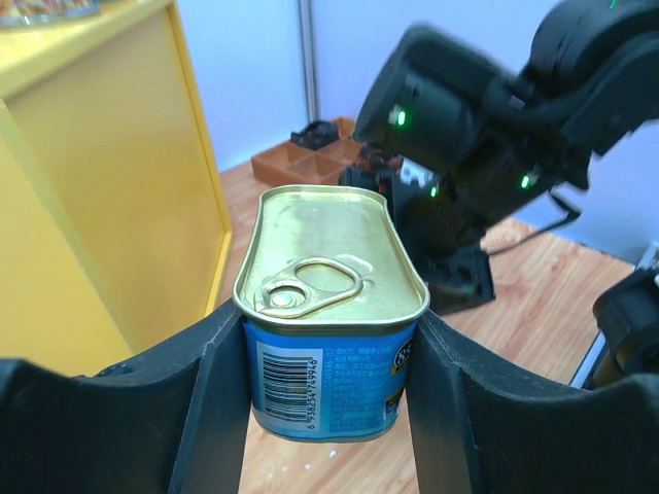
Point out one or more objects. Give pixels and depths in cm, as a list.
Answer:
- golden tin (330, 252): 13.0 cm

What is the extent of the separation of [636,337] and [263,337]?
34.3 cm

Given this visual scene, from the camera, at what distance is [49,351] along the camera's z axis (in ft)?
0.970

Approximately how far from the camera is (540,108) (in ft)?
0.677

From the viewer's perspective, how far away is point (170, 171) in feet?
1.378

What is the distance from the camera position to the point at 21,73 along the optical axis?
8.13 inches

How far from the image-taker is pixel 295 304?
108 millimetres

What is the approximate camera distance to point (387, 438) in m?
0.395

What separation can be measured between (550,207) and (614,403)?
0.732 metres

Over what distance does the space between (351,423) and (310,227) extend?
0.213 ft

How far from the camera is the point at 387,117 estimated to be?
8.63 inches

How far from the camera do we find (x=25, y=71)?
0.210 metres

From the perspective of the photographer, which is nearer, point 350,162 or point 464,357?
point 464,357

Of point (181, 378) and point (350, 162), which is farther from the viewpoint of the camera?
point (350, 162)

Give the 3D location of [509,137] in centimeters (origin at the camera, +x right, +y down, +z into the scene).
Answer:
(9.6, -6.3, 22.2)

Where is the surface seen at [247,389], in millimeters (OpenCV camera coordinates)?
(-27, 42, 121)

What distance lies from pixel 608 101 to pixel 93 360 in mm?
370

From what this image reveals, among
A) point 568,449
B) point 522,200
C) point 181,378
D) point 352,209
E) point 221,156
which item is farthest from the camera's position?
point 221,156
